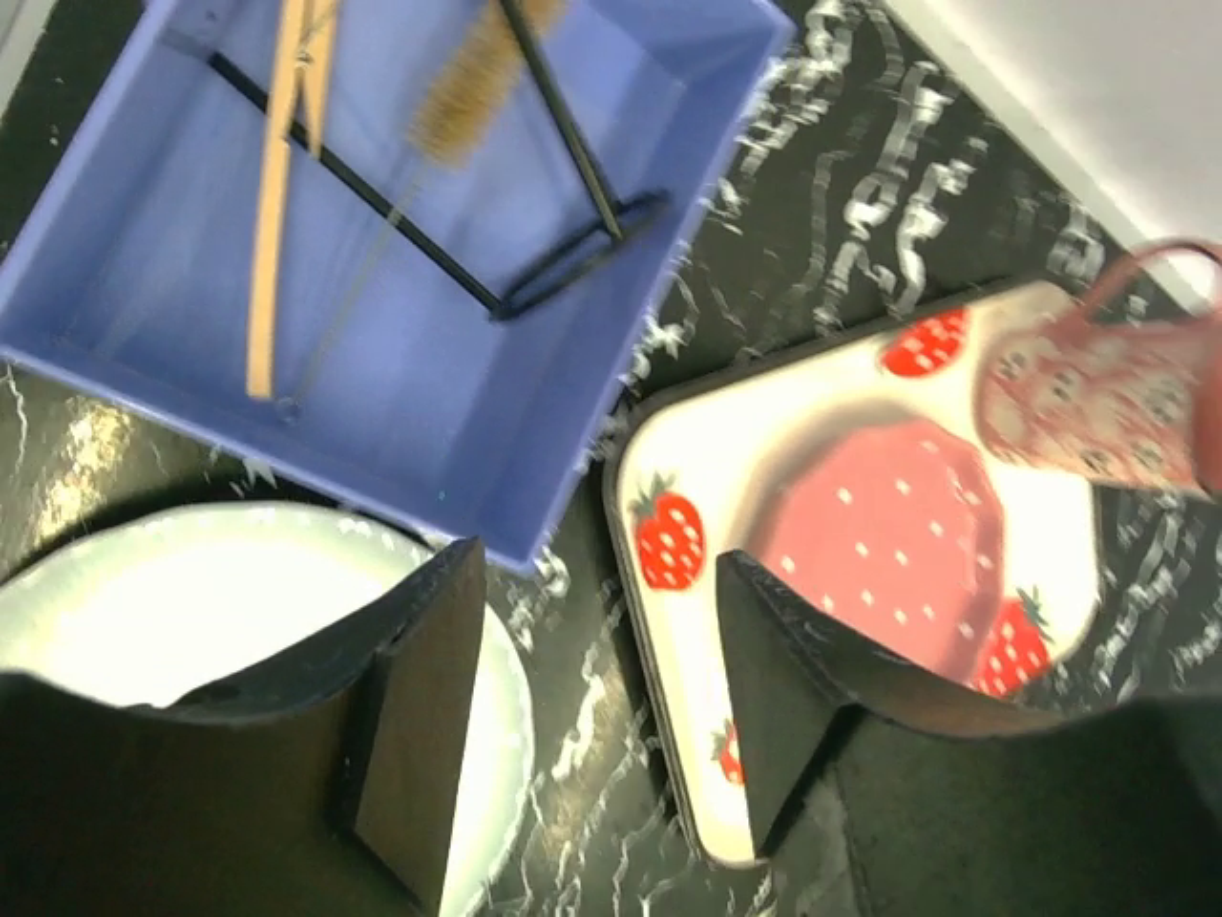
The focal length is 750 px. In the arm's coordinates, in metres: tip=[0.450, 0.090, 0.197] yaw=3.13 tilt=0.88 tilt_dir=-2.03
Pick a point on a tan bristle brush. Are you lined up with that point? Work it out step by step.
Tan bristle brush: pixel (468, 94)
Going straight down, the gripper lands at: (409, 475)
Gap right in the picture ≈ 0.018 m
Gap up in the picture ≈ 0.144 m
Picture right, in the arm's axes = (cos(yaw), sin(yaw)) = (cos(3.13), sin(3.13)) = (-1.000, 0.012)
Picture up, in the arm's axes = (-sin(yaw), cos(yaw)) = (-0.012, -1.000)
Move = gap right × picture right + gap up × picture up = 0.018 × (-1.000, 0.012) + 0.144 × (-0.012, -1.000) = (-0.020, -0.144) m
New position = tip + move = (0.450, 0.090) + (-0.020, -0.144) = (0.430, -0.054) m
Distance to move = √((-0.020)² + (-0.144)²) = 0.145 m
Lined up (within 0.02 m)? 0.145 ≥ 0.02, so no
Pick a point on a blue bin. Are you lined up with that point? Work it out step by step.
Blue bin: pixel (447, 419)
Going straight down, the gripper lands at: (409, 475)
Gap right in the picture ≈ 0.016 m
Gap up in the picture ≈ 0.022 m
Picture right, in the arm's axes = (cos(yaw), sin(yaw)) = (cos(3.13), sin(3.13)) = (-1.000, 0.012)
Picture up, in the arm's axes = (-sin(yaw), cos(yaw)) = (-0.012, -1.000)
Move = gap right × picture right + gap up × picture up = 0.016 × (-1.000, 0.012) + 0.022 × (-0.012, -1.000) = (-0.016, -0.022) m
New position = tip + move = (0.450, 0.090) + (-0.016, -0.022) = (0.434, 0.068) m
Distance to move = √((-0.016)² + (-0.022)²) = 0.027 m
Lined up (within 0.02 m)? 0.027 ≥ 0.02, so no
